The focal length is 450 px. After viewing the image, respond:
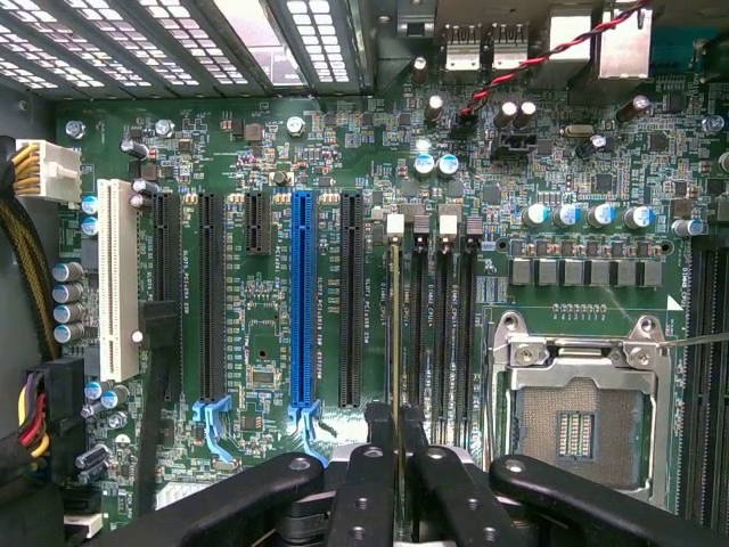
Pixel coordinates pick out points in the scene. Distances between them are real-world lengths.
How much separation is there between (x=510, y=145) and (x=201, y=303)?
14.8 centimetres

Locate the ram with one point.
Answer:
(395,331)

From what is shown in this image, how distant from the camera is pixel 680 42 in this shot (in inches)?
6.82

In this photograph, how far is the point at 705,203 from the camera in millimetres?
183

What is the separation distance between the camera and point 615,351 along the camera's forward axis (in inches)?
7.30

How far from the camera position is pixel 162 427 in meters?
0.206

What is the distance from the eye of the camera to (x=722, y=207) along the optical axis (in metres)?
0.180

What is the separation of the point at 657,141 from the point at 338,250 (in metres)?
0.141

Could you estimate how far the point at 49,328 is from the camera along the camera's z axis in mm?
201

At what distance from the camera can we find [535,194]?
188mm

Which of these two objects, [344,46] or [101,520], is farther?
[101,520]

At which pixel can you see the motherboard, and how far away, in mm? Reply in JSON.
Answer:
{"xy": [286, 149], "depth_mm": 196}

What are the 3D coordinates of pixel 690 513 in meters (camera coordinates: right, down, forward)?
(0.139, 0.099, 0.188)

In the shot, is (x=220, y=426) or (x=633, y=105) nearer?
(x=633, y=105)

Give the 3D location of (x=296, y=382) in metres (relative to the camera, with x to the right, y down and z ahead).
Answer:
(-0.029, 0.044, 0.192)

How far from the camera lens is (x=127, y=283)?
0.639 feet

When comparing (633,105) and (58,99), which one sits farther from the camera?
(58,99)

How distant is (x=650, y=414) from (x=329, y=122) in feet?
0.604

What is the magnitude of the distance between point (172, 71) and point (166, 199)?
0.052 m

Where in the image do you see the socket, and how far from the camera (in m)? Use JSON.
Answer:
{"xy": [575, 423], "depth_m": 0.189}
